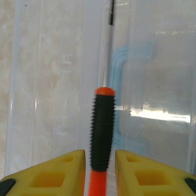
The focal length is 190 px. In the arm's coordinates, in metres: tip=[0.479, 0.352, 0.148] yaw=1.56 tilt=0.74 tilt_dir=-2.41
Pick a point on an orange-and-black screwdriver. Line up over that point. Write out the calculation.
Orange-and-black screwdriver: pixel (102, 129)
Spot straight below the gripper: (115, 151)
Offset right in the picture ≈ -0.006 m
Offset up in the picture ≈ 0.013 m
Picture right, in the arm's axes = (cos(yaw), sin(yaw)) = (cos(1.56), sin(1.56)) = (0.011, 1.000)
Picture up, in the arm's axes = (-sin(yaw), cos(yaw)) = (-1.000, 0.011)
Move = offset right · picture right + offset up · picture up = -0.006 · (0.011, 1.000) + 0.013 · (-1.000, 0.011) = (-0.013, -0.006) m
Goal = tip + move = (0.479, 0.352) + (-0.013, -0.006) = (0.466, 0.346) m
Length of the move = √((-0.013)² + (-0.006)²) = 0.014 m
Lined up already (within 0.02 m)? 0.014 < 0.02, so yes
